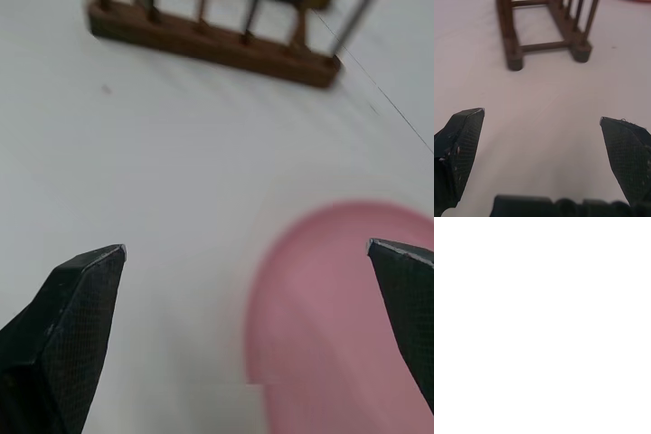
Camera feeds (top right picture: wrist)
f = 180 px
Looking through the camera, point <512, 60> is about two hundred twenty-three millimetres away.
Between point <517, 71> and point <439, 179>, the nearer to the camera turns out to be point <439, 179>.
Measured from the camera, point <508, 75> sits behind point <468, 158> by one hundred fifty-eight millimetres.
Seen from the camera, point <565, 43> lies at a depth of two hundred fifty-eight millimetres.
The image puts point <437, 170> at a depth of fifty-eight millimetres.
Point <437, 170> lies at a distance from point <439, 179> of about four millimetres.
